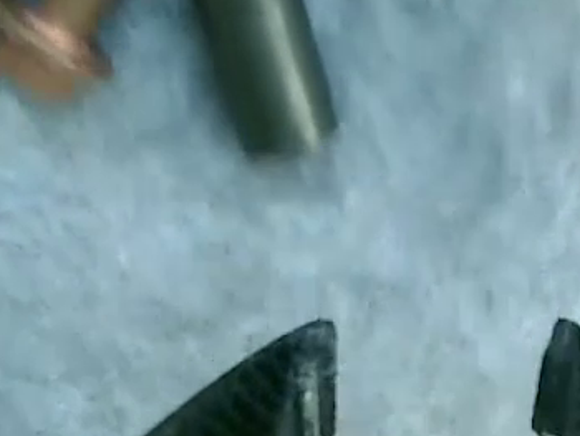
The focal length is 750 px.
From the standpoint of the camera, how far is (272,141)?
0.128 metres

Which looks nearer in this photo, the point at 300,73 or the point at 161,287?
the point at 300,73

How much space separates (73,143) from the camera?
0.468 ft

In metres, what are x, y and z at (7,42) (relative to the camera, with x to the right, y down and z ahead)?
(-0.044, -0.028, 0.125)

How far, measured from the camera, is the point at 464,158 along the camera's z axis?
0.135 m

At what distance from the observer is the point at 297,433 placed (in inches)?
4.31

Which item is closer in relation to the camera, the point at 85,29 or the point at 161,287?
the point at 85,29

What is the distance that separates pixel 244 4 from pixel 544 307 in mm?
80

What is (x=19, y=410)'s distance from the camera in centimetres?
16.3

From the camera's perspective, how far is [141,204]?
5.72 inches

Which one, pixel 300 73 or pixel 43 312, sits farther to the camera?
pixel 43 312

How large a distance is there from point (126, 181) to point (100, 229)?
0.011 metres

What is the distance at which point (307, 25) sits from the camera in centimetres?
12.7

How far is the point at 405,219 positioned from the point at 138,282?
0.053 metres

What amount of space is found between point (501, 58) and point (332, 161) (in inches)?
1.41

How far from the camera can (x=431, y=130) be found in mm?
134

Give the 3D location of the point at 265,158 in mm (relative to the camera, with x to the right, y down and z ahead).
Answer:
(-4, -11, 138)

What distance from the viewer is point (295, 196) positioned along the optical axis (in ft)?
0.464

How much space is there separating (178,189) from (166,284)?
20 millimetres

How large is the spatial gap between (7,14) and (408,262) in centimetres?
8.0

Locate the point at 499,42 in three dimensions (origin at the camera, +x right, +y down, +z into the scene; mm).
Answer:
(37, -31, 127)
